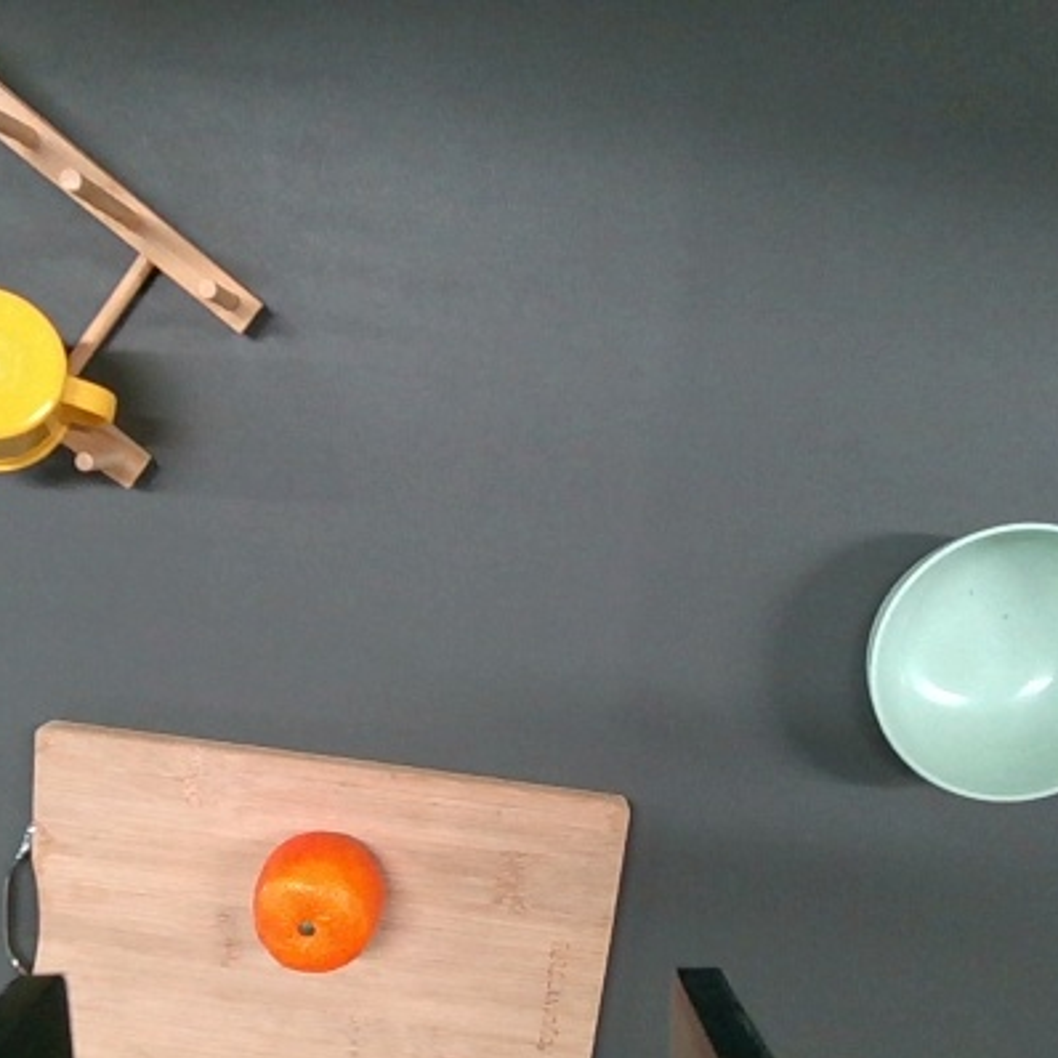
Scanned at equal distance, which of the orange at <322, 883> or the cutting board at <442, 1051> would fill fewer pixels of a time-of-flight sensor's image?
A) the cutting board B) the orange
B) the orange
If a lid made to fit the orange at <322, 883> were put over the cutting board at <442, 1051>, would it be too small?
A) yes B) no
A) yes
